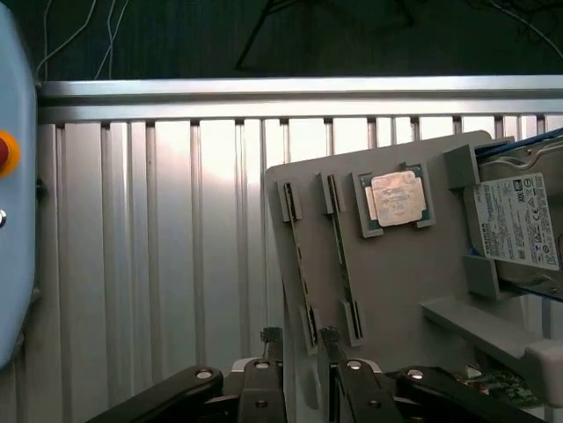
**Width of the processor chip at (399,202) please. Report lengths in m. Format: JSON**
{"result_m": 0.043}

